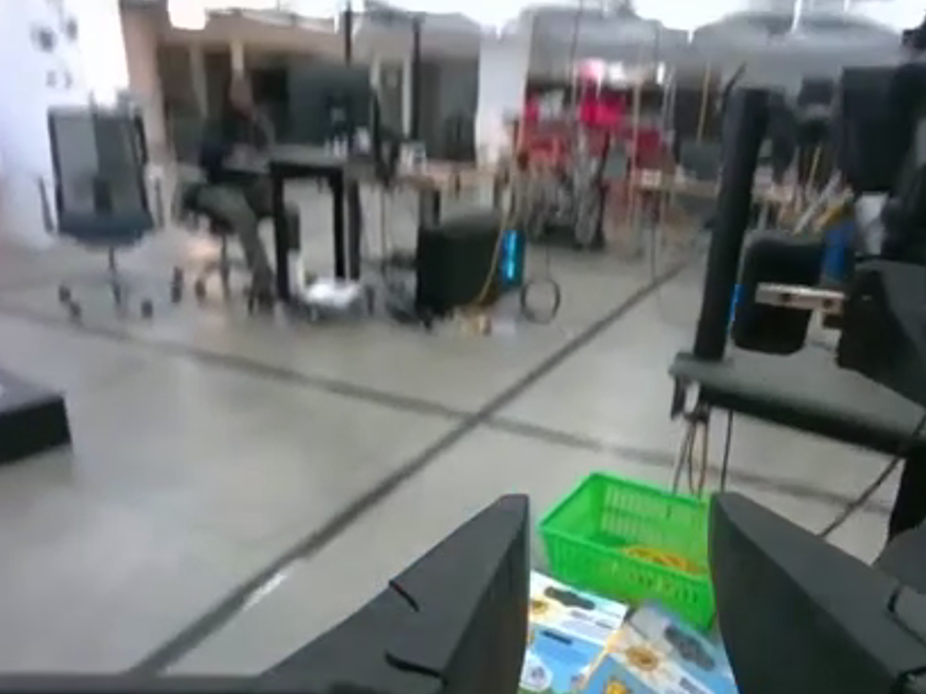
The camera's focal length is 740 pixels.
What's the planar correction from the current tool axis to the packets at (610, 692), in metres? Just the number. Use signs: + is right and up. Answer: [0.015, -0.216]
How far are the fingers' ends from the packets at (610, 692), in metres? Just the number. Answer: 0.297
